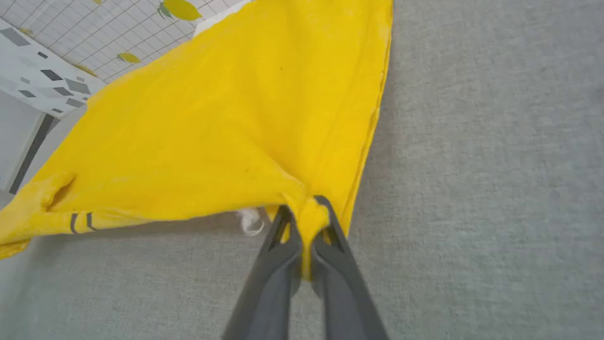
The point at (503, 66) sits 16 centimeters from the camera.
The range from the camera to the point at (111, 288) is 25 centimeters.
The picture puts the point at (246, 66) at a depth of 27 centimeters.
The nearer to the camera, of the point at (39, 282) and the point at (524, 256), is the point at (524, 256).
In camera coordinates, the point at (596, 222) has a depth of 12 centimeters.
The estimated depth of the point at (525, 178) from the camera is 13 centimeters.
From the point at (503, 66) to the point at (524, 256) it is 10 centimeters.
